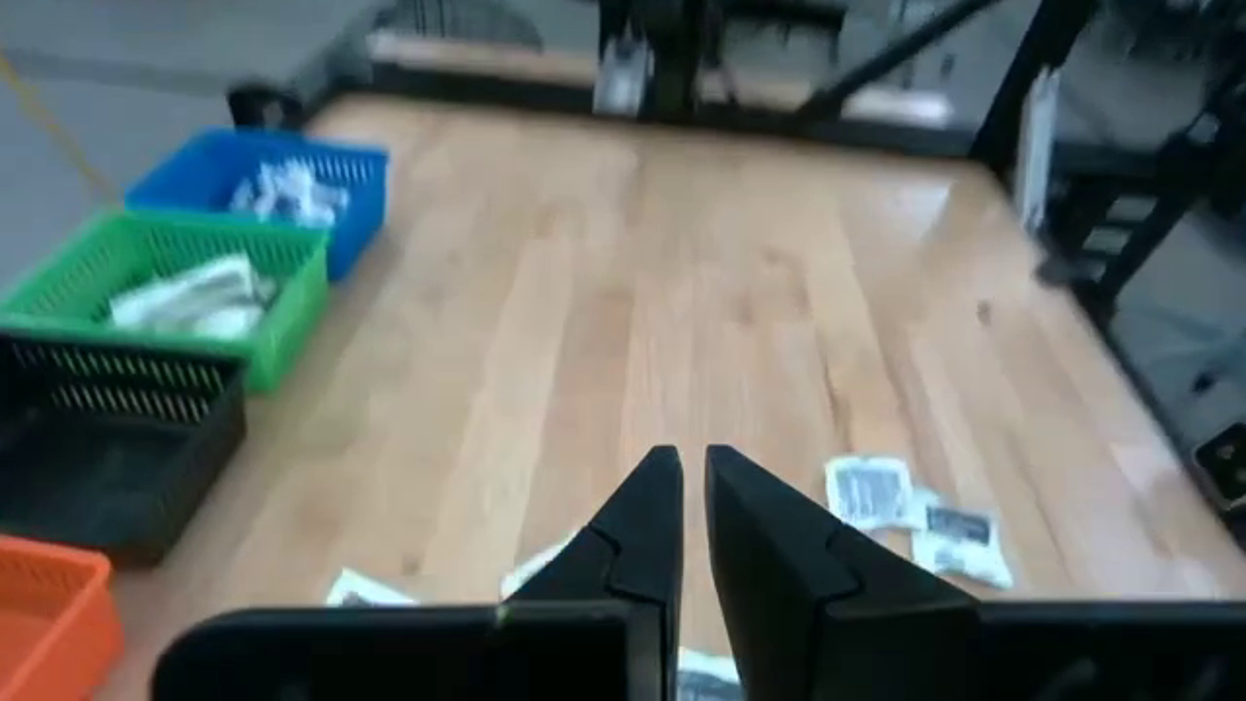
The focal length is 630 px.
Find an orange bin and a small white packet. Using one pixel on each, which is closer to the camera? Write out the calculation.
Orange bin: at (63, 651), depth: about 24.0 cm
Small white packet: at (867, 478), depth: about 37.6 cm
Depths: 24.0 < 37.6
Closer: orange bin
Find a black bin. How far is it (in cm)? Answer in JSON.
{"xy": [123, 415], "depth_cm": 36.0}
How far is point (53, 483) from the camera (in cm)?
33.0
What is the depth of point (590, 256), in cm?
51.8
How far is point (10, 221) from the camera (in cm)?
179.7
